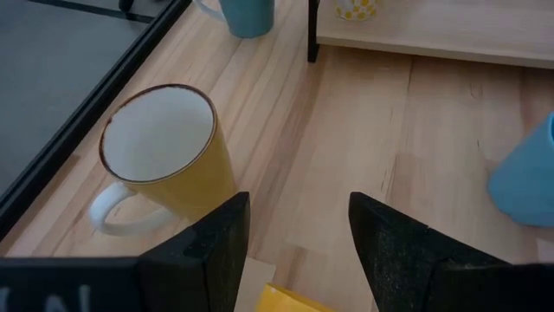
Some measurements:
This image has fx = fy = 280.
For a person standing opposite the camera and facing it, which side of the blue mug at pixel [522, 178] is the yellow mug at pixel [164, 154] on from their point of view, left or right?
Answer: right
If the wrist camera rolled 180 degrees about its lens axis, on which side of the blue mug at pixel [522, 178] would the handle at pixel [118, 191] appear, right or left?
Answer: right
To approach the handle, should a gripper at the image's centre head left or right in the picture?
Answer: left
With pixel x growing to the right, is the gripper's x-coordinate smaller or larger than the yellow mug at pixel [164, 154]'s in the camera image?
Answer: larger
